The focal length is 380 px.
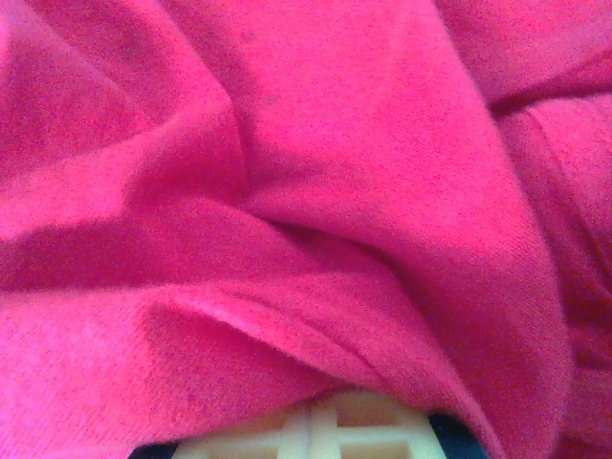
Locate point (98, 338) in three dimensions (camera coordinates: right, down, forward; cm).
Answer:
(-3.5, 1.8, 6.3)

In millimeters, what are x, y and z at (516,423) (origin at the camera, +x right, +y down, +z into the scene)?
(48, 43, 85)

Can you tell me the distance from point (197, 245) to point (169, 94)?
5.2cm

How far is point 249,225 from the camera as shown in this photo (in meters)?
0.10

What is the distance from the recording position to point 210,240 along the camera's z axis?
0.10 meters

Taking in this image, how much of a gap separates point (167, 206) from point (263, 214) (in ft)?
0.08

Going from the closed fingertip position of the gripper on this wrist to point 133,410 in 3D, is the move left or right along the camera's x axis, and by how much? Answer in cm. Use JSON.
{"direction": "left", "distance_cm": 2.8}

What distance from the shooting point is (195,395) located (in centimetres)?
6.0

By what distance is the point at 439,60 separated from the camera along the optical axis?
0.302 feet

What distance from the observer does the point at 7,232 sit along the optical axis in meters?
0.09

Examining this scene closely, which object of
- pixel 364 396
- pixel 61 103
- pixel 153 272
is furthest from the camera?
pixel 61 103

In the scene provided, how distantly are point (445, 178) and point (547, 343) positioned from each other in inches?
1.65

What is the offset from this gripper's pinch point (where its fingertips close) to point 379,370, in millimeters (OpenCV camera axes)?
(12, -12, -29)

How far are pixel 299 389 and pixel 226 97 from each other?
0.09m

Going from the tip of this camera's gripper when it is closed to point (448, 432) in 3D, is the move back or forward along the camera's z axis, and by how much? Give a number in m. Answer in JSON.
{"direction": "back", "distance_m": 0.034}

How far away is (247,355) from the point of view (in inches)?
2.60

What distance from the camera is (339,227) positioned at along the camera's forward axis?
0.303 feet

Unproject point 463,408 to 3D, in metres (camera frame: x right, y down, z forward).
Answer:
(0.028, 0.031, 0.065)

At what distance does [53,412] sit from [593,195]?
0.375 ft

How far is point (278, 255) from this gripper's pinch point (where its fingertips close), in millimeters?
31

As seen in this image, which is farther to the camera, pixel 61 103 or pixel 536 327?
pixel 61 103

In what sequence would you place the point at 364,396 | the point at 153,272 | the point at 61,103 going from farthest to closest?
the point at 61,103 > the point at 153,272 > the point at 364,396

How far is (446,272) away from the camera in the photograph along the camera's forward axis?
83mm

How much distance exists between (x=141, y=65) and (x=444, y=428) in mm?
130

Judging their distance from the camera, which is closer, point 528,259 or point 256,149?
point 528,259

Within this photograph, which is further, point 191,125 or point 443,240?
point 191,125

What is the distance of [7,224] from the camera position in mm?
95
